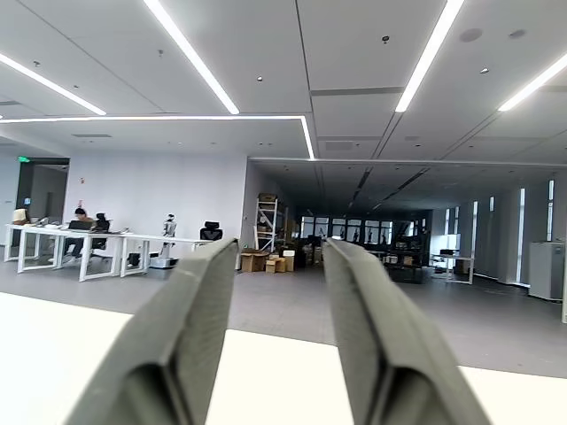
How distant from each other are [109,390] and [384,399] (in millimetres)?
58

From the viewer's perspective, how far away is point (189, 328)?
0.066 m

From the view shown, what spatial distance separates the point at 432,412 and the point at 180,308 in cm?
5.9

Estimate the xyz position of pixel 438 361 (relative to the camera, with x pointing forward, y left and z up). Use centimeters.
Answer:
(5.7, -3.3, -2.9)

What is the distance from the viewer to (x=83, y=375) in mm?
314

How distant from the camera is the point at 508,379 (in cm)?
36.8

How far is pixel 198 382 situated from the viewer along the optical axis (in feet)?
0.230

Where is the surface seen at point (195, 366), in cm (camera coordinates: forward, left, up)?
(6.8, 2.2, -3.5)

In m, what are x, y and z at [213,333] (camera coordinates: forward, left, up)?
(0.078, 0.020, -0.030)

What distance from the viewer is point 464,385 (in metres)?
0.056

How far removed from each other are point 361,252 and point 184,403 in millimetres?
59

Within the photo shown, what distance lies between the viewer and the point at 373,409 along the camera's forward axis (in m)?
0.063

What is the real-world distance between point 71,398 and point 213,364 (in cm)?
30.4

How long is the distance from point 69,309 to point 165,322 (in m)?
0.611

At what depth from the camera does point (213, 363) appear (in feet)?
0.257

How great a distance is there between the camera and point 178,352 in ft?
0.200

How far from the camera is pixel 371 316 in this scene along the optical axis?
66 mm
